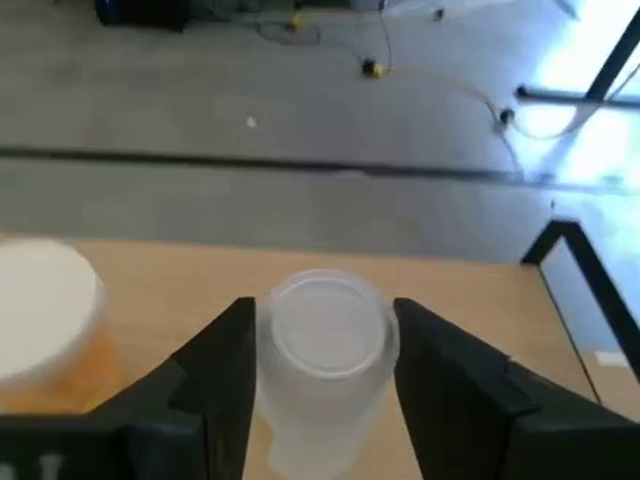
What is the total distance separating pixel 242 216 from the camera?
1605mm

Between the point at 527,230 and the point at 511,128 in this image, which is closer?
the point at 527,230

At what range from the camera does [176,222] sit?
1.55 metres

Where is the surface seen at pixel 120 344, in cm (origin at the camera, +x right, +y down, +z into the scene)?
(-8.1, 4.2, 18.1)

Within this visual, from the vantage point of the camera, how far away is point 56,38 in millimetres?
2313

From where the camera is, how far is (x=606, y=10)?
10.808 ft

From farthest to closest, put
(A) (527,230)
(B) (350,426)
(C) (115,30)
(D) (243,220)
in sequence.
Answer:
1. (C) (115,30)
2. (A) (527,230)
3. (D) (243,220)
4. (B) (350,426)

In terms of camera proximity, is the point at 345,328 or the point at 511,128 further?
the point at 511,128

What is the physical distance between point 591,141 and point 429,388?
2.51 meters

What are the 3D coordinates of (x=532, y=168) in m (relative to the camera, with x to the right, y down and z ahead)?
(0.885, -0.299, 2.026)

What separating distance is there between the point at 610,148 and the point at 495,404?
2538 millimetres

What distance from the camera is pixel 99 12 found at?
2.45 m

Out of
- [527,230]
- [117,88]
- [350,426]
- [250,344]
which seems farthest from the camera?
[117,88]

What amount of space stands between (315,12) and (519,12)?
1389mm

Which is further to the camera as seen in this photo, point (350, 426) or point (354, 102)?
point (354, 102)

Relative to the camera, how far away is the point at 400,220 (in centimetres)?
170.4

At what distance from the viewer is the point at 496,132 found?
218.3 centimetres

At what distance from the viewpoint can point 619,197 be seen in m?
1.97

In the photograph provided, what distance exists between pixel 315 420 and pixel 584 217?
79.49 inches

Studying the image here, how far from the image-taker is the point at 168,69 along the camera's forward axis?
223.3cm

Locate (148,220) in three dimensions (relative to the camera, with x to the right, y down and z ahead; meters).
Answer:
(-0.585, -0.067, 1.534)

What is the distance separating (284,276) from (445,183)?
1759 mm

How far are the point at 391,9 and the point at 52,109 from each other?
2.17m
